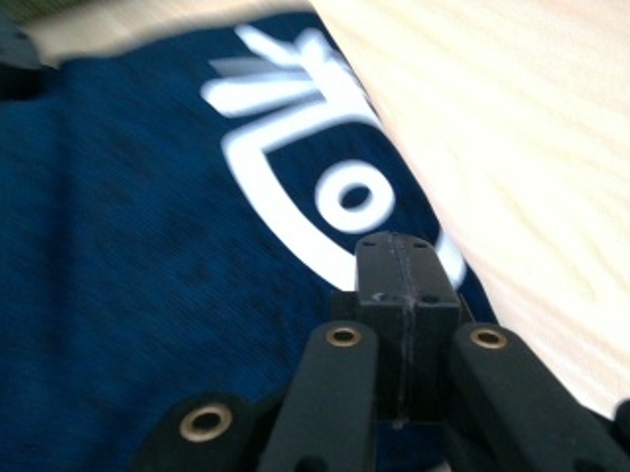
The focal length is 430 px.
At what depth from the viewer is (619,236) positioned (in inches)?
6.51

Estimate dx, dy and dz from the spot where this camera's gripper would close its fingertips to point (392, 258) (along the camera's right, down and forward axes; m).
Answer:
(0.000, -0.003, -0.015)

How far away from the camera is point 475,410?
0.193 feet

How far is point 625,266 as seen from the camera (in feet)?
0.519

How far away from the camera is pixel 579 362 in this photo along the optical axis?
141mm

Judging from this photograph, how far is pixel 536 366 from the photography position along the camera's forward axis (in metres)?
0.061

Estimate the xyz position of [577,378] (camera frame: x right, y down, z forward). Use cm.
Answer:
(9.0, 4.9, 13.8)

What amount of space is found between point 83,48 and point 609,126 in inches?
11.72

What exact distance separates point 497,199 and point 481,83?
78 millimetres

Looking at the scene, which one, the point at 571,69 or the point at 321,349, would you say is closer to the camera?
the point at 321,349

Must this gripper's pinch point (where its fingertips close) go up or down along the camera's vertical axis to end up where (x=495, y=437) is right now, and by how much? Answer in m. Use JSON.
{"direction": "down", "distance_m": 0.017}

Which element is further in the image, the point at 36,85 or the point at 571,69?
the point at 571,69

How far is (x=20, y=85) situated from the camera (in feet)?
0.519

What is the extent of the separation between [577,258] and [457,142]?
0.247ft

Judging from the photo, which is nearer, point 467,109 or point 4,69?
point 4,69

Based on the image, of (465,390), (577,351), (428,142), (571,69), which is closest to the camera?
(465,390)

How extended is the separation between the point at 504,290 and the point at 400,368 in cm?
9.8

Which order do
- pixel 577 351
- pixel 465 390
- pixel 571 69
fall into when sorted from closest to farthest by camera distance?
pixel 465 390 < pixel 577 351 < pixel 571 69

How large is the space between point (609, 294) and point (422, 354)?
4.68 inches

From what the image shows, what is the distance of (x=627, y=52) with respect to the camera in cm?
22.8

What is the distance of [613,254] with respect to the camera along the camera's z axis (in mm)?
161

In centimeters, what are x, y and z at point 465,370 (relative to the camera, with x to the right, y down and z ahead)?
(2.3, 2.1, 6.4)

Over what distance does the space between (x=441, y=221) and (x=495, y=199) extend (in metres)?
0.027

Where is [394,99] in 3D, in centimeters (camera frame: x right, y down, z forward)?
(4.2, -7.1, 22.0)

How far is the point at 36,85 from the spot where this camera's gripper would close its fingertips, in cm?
14.2

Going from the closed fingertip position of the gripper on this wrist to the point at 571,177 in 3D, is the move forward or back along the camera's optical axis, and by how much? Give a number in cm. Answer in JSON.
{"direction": "forward", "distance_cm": 7.2}

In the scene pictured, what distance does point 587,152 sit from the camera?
19.0cm
